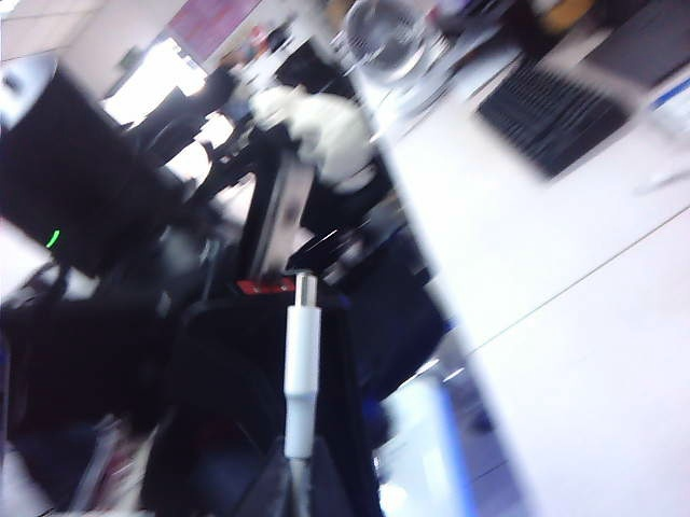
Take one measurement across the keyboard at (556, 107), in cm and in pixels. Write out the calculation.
Physical span ≈ 12.6 cm
Edge pixels: (519, 149), (578, 85)
Apparent span = √((578 − 519)² + (149 − 85)²) = 87 px
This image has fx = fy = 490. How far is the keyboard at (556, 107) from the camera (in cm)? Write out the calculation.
Distance from the camera = focal length × physical span / apparent span = 490 × 12.6 / 87 = 71.0 cm
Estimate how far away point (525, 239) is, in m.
0.634
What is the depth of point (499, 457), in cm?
45.3
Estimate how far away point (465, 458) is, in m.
0.479
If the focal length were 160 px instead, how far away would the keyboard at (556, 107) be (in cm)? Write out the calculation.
Distance from the camera = focal length × physical span / apparent span = 160 × 12.6 / 87 = 23.2 cm
